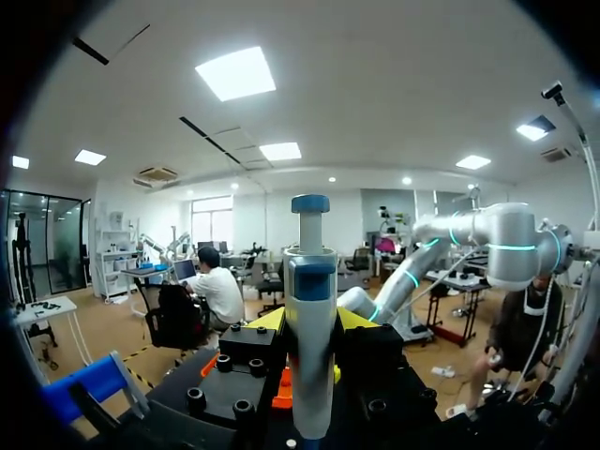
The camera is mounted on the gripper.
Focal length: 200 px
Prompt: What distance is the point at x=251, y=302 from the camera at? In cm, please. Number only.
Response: 353

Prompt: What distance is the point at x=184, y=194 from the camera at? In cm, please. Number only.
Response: 468

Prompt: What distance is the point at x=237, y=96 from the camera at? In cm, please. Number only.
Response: 147

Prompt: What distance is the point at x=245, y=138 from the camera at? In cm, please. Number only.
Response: 249

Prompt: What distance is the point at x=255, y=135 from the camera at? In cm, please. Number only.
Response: 245

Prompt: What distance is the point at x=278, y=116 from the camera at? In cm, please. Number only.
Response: 205

